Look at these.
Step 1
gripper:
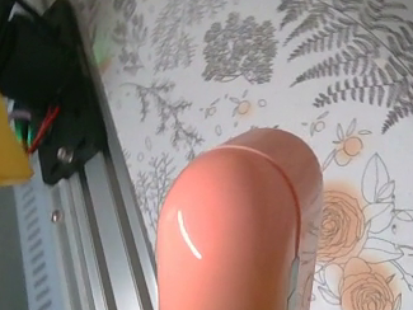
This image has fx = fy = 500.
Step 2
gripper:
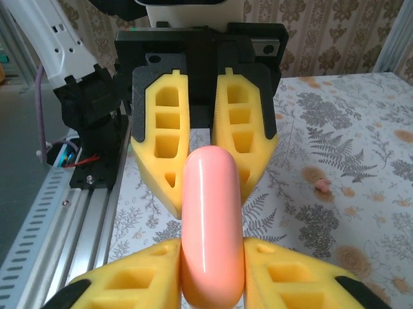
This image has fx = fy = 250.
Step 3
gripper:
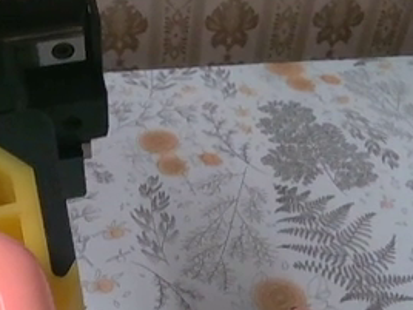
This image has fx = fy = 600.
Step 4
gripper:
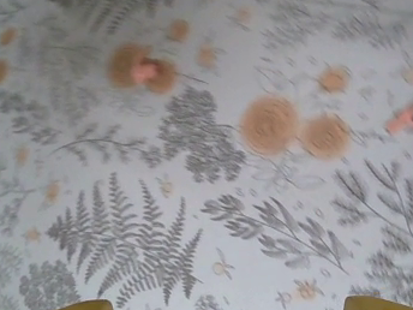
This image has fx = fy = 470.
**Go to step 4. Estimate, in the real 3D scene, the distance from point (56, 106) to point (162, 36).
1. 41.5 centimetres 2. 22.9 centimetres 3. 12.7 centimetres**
3. 12.7 centimetres

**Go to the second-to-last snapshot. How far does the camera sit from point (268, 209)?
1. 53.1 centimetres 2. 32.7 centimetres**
1. 53.1 centimetres

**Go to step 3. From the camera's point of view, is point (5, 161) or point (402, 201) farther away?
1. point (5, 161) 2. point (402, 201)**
2. point (402, 201)

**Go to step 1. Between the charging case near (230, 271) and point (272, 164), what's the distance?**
1.8 centimetres

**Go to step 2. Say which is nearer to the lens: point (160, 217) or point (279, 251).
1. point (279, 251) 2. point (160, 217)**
1. point (279, 251)

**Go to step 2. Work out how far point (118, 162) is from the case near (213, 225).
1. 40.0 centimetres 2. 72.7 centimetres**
1. 40.0 centimetres

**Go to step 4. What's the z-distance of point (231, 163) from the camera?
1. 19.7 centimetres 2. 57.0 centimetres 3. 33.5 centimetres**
3. 33.5 centimetres

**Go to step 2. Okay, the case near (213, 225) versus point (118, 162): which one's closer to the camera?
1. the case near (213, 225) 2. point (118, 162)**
1. the case near (213, 225)

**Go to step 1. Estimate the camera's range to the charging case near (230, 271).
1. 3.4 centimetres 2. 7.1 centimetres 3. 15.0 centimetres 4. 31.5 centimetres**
2. 7.1 centimetres

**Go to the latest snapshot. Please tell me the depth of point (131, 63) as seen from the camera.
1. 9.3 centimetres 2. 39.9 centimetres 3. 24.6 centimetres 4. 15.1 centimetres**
2. 39.9 centimetres

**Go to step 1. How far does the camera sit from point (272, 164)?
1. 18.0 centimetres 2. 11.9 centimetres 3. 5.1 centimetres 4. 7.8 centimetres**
4. 7.8 centimetres

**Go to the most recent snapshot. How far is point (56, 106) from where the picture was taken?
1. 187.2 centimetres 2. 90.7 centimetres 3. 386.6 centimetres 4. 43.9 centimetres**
4. 43.9 centimetres

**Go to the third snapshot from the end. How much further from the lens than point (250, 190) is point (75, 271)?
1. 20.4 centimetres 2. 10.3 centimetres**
1. 20.4 centimetres

